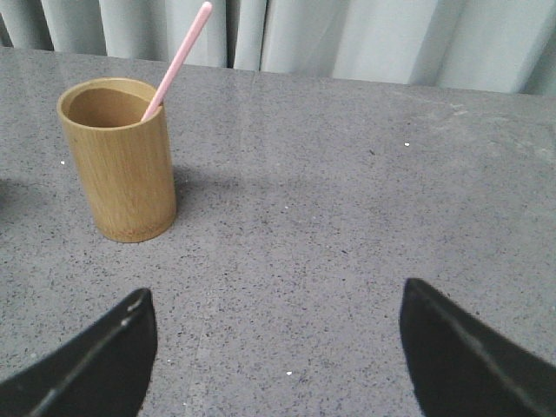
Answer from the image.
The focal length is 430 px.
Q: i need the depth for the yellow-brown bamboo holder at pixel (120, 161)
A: ~33.5 cm
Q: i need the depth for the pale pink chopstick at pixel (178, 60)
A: ~31.9 cm
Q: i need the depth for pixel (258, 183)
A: ~48.2 cm
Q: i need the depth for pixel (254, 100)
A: ~61.2 cm
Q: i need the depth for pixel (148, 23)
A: ~66.5 cm
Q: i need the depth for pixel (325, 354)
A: ~33.9 cm
